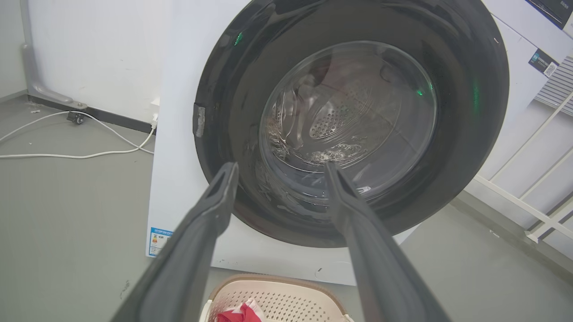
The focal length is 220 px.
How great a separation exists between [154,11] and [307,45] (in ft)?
2.48

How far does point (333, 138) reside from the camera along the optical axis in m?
0.45

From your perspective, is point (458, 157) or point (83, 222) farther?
point (83, 222)

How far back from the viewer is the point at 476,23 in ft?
0.88

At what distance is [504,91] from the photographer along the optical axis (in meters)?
0.31

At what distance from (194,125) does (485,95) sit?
437 mm

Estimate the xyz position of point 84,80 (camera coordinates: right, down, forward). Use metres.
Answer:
(-0.830, -0.308, 0.867)

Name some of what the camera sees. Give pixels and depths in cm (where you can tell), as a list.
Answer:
- basket [287, 297]: 51.0 cm
- white rack [543, 218]

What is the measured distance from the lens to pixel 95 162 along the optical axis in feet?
2.52

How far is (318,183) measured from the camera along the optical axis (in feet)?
1.56

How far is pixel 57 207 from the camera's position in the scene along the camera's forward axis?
585mm

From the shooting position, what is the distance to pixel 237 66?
0.29m

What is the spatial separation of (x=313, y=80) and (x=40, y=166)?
3.005ft

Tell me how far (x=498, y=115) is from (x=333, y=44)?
0.919ft

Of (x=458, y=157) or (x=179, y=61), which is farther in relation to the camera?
(x=458, y=157)

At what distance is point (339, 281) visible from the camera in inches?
26.16

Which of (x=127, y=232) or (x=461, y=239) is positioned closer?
(x=127, y=232)

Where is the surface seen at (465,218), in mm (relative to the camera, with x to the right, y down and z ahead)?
(1161, 415, 1374)
